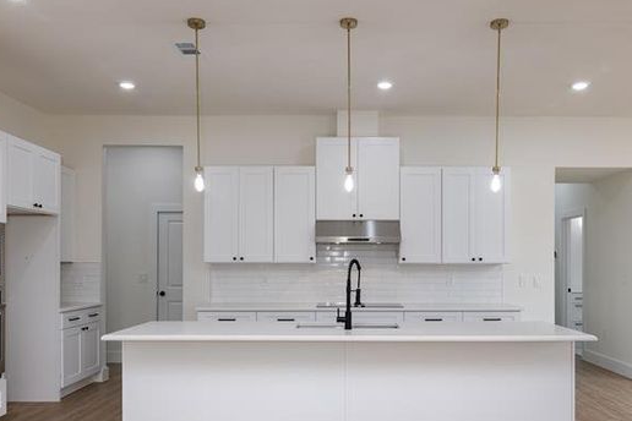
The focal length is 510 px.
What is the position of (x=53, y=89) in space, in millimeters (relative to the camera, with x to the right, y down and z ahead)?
(-2528, -1139, 5200)

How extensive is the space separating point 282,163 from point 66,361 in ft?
10.1

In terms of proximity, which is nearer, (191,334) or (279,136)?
(191,334)

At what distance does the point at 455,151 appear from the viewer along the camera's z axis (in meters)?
5.93

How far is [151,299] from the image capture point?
6.96m

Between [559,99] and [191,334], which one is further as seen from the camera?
[559,99]

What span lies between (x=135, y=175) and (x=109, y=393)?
307cm

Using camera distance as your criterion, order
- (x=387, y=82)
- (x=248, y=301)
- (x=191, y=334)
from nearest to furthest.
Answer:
(x=191, y=334), (x=387, y=82), (x=248, y=301)

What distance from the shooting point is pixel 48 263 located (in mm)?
5103

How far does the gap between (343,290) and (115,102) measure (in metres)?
3.15

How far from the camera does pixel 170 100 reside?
5.53 m

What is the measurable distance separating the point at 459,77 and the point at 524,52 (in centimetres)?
69

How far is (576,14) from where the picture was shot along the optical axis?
11.3 feet

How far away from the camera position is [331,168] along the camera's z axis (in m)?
5.50

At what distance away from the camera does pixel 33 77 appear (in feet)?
15.9

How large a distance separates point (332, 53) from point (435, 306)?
2.76 meters

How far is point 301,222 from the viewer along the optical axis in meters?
5.52

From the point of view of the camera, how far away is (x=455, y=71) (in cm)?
450

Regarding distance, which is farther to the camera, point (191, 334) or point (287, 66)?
point (287, 66)

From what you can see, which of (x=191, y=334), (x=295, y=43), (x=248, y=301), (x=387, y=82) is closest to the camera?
(x=191, y=334)

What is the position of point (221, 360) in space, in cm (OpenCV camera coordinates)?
(-63, 101, 336)

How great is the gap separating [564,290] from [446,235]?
3.33 m

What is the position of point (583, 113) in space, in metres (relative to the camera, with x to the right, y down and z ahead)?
(3.03, -1.08, 5.73)
